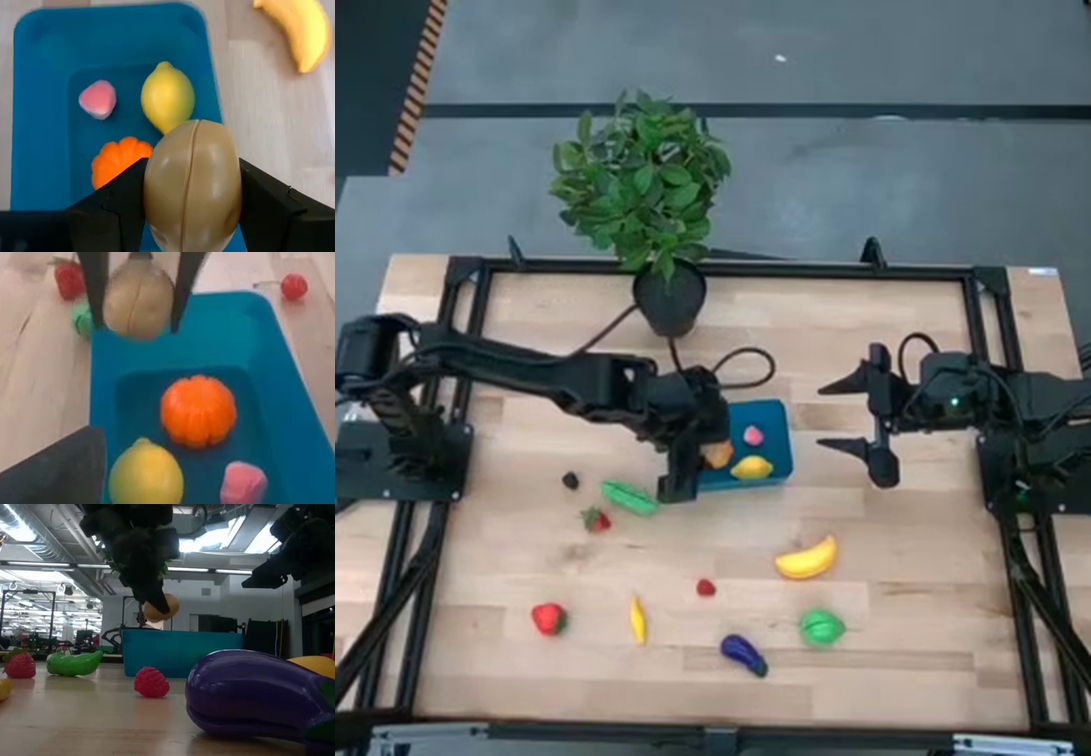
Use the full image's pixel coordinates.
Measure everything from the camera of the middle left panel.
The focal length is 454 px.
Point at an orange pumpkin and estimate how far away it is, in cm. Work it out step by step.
Position in the image: (199, 409)
Edges: (160, 421), (236, 403)
Apparent size = √((236 - 160)² + (421 - 403)²) = 78 px
Real size ≈ 5.2 cm
Depth = focal length × real size / apparent size = 454 × 5.2 / 78 = 30.3 cm
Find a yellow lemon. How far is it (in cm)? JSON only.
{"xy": [146, 482], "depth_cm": 24.9}
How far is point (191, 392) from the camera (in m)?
0.303
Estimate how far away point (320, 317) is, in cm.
43.2
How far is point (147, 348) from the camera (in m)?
0.353
